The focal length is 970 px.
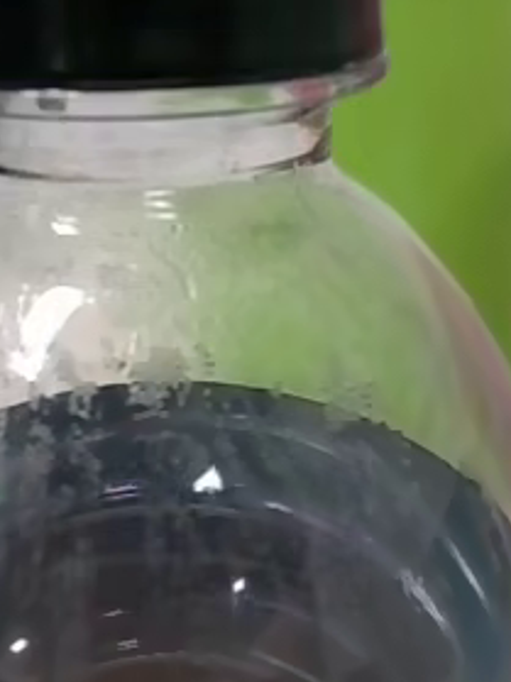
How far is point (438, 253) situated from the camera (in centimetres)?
35.6

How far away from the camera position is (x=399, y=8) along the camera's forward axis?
0.317 metres

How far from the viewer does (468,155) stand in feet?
1.136

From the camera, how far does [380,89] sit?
0.329 metres

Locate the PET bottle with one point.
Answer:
[165, 656]

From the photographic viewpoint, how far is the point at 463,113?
1.111 ft
